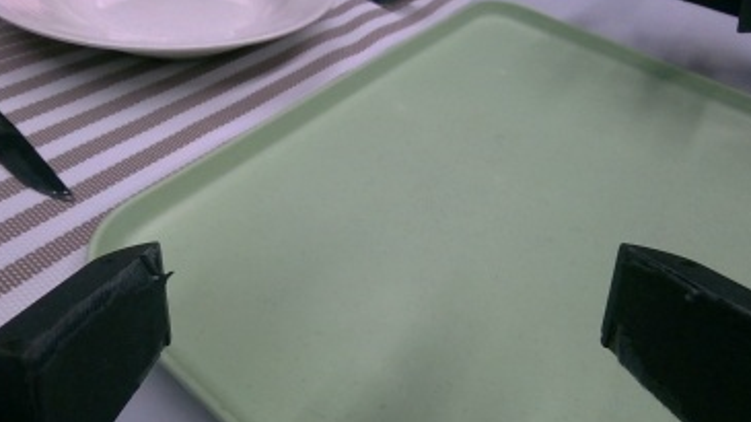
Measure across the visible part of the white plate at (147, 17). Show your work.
True size ≈ 15.6 cm
Edges: (5, 19), (315, 19)
Size in the image = 315 − 5 = 310 px
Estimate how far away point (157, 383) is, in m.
0.149
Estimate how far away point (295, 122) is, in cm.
23.8
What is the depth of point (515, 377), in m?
0.164
